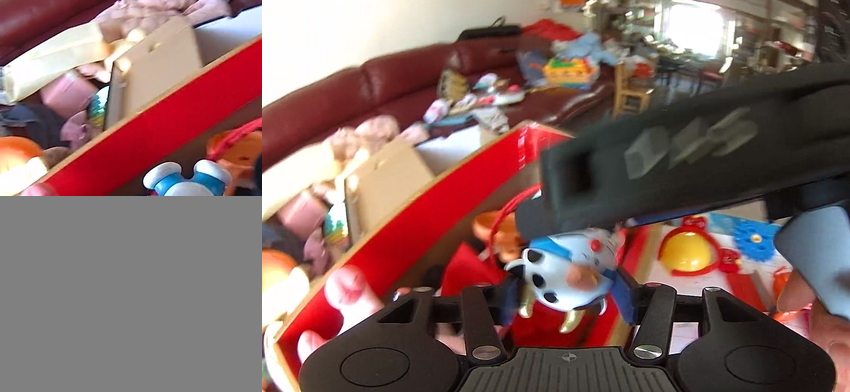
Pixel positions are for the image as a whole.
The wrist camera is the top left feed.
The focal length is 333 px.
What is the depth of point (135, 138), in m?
0.404
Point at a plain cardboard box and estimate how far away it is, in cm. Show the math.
Pixel: (158, 67)
Opposite edges: (109, 98), (196, 38)
Apparent size = sqrt((196 - 109)^2 + (98 - 38)^2) = 106 px
Physical size: about 24.6 cm
Depth = focal length * physical size / apparent size = 333 * 24.6 / 106 = 77.3 cm
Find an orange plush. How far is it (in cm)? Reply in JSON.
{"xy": [233, 147], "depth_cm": 40.3}
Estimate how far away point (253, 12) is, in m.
0.786
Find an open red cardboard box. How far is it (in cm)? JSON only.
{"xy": [162, 112], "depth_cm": 40.3}
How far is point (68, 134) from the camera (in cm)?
82.8
